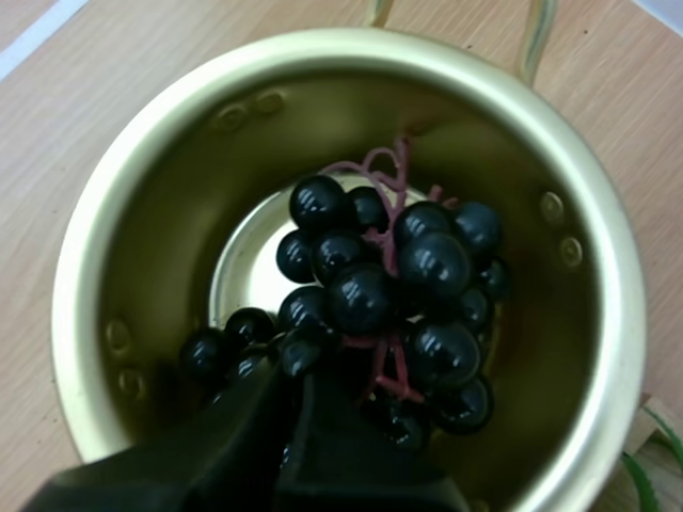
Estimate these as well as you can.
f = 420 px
[request] Depth check: is the round brass pot at column 352, row 48 in front of pixel column 43, row 133 from the camera's point of view? Format: JSON
[reply] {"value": true}
[request] Okay, pixel column 324, row 222 versus pixel column 442, row 352: which one's closer to the camera? Format: JSON
[reply] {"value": "pixel column 442, row 352"}
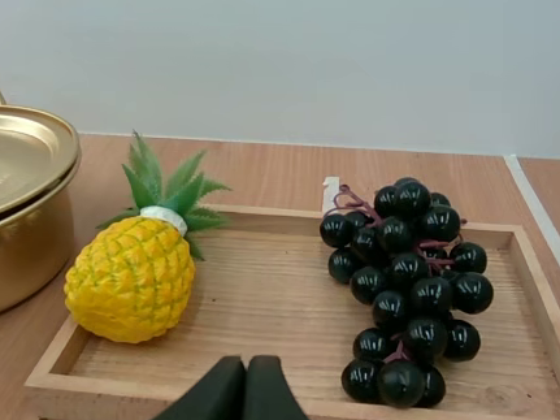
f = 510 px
[request] Depth check: is the yellow pineapple at column 135, row 280 in front of pixel column 211, row 48 from the camera's point of view? Format: JSON
[reply] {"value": true}
[request] Okay, pixel column 51, row 189 versus pixel column 363, row 69: which one's closer to the camera? Format: JSON
[reply] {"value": "pixel column 51, row 189"}
